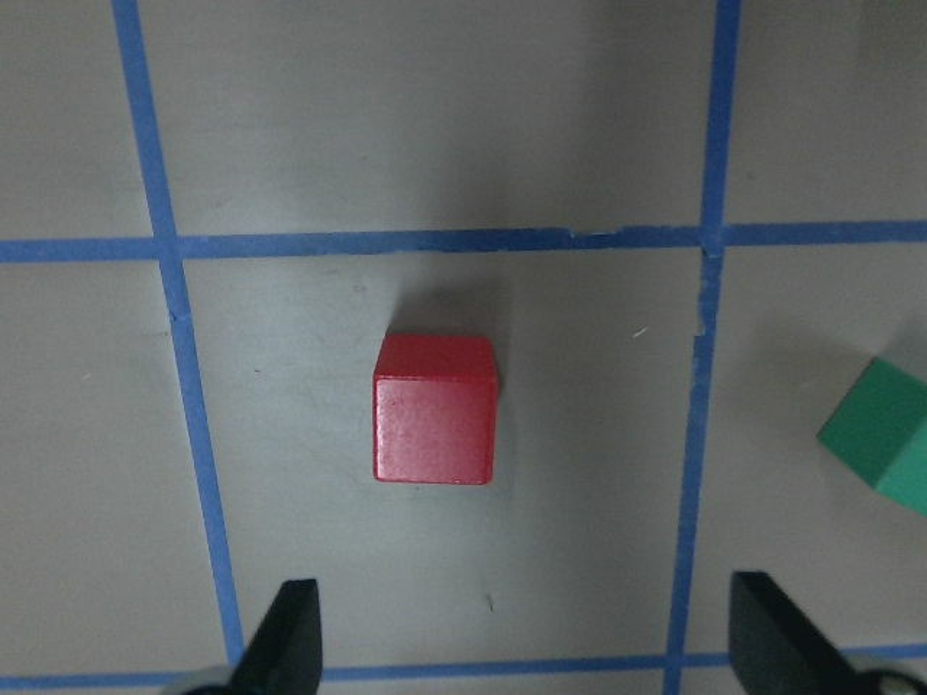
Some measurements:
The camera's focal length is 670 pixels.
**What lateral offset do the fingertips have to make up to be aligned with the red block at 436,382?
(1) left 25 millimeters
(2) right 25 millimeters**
(1)

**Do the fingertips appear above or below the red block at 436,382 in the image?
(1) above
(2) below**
(2)

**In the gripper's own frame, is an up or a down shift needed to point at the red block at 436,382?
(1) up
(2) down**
(1)

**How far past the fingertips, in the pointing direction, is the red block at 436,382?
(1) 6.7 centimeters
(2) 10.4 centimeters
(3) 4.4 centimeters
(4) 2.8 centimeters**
(2)

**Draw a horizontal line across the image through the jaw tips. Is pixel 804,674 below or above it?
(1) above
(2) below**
(2)

